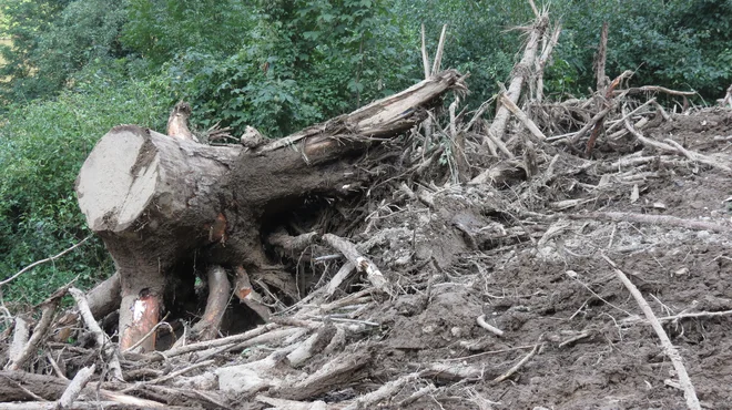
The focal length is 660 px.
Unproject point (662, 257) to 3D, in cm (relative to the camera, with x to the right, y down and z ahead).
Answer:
(137, 24, 305)

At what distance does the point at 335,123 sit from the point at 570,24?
865cm

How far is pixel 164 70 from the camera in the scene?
30.5 ft

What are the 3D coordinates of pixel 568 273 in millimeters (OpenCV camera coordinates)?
(950, 320, 3094)

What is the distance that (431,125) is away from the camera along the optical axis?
5.93 m

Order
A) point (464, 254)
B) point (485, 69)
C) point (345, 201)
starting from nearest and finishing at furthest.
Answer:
1. point (464, 254)
2. point (345, 201)
3. point (485, 69)

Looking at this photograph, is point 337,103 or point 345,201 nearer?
point 345,201

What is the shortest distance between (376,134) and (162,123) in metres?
4.94

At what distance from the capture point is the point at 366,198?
489 cm

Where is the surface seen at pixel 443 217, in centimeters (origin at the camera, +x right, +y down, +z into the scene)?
(49, 8, 419)

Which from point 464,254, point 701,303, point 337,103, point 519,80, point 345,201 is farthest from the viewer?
point 337,103

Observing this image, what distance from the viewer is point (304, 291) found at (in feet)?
15.3

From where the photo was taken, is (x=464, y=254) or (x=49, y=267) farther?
(x=49, y=267)

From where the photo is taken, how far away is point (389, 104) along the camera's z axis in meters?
4.77

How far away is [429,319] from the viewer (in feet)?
9.57

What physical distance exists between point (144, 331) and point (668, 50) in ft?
34.6

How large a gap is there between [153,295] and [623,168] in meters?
3.59

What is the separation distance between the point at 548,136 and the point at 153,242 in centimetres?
394

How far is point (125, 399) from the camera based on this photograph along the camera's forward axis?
8.23 ft

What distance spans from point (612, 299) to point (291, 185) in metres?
2.46

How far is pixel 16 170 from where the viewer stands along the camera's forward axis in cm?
789

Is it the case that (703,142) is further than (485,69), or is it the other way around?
(485,69)

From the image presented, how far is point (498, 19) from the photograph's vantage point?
1080 cm
